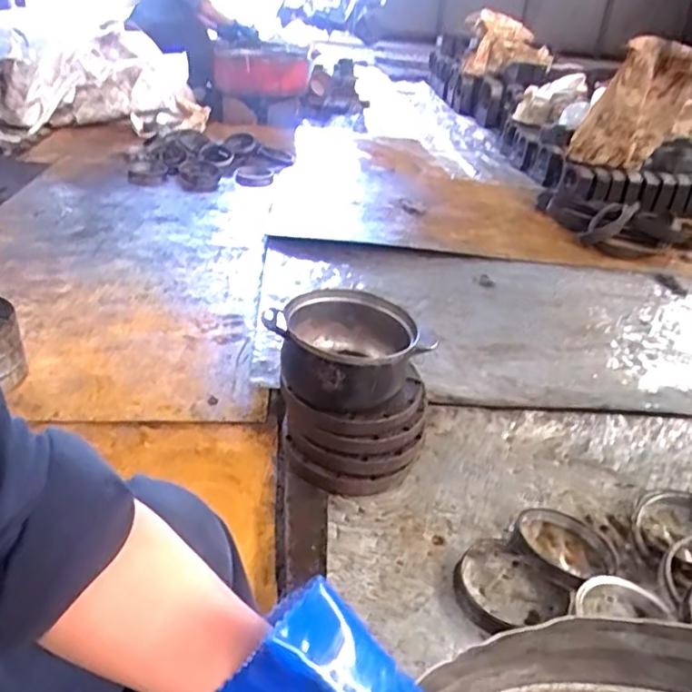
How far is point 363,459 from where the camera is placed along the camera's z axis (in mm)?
1039

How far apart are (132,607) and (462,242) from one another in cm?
194.1

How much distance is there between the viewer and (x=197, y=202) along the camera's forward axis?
237.0 centimetres

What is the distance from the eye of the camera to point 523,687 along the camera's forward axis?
1.647 feet

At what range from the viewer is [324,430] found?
1035mm

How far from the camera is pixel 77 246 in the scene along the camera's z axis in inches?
74.15

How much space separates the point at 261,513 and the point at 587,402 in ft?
2.50

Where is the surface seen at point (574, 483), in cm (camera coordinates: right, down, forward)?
(42.6, 25.6, 116.0)

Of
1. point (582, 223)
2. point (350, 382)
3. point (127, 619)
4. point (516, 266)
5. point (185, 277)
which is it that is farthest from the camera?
point (582, 223)

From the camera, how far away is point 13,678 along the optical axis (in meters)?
0.36

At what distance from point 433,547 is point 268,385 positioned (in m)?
0.47

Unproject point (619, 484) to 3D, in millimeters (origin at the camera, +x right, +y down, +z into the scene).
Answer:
(514, 260, 1168)

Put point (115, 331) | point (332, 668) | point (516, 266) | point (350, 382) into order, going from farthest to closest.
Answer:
1. point (516, 266)
2. point (115, 331)
3. point (350, 382)
4. point (332, 668)

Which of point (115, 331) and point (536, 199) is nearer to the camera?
point (115, 331)

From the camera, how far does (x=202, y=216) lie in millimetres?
2290

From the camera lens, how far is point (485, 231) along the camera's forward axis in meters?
2.50

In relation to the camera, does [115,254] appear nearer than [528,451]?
No

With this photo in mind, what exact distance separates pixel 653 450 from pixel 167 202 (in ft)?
5.91

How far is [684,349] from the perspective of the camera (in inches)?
66.20

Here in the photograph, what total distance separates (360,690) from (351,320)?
86.2 cm

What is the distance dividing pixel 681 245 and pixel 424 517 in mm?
1911

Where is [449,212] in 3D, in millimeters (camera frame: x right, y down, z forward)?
(389, -502, 2350)
